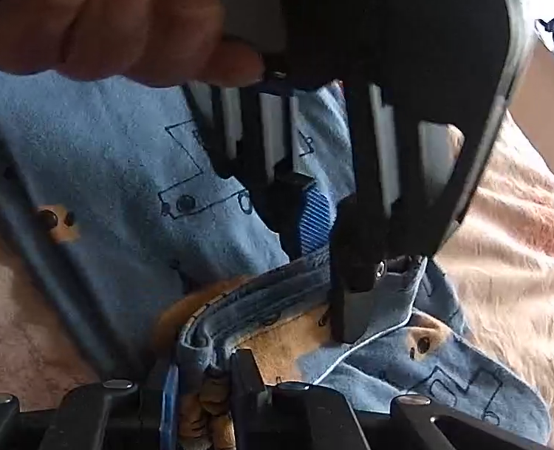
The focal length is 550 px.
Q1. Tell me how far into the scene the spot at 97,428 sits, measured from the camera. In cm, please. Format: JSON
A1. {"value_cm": 7.6}

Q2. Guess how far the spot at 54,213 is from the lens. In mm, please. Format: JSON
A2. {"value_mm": 160}

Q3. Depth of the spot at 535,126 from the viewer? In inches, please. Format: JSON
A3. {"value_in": 60.2}

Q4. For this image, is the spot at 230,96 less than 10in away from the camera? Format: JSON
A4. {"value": true}

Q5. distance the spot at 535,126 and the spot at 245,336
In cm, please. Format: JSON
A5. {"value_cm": 161.5}

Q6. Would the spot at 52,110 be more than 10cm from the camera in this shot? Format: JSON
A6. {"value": true}

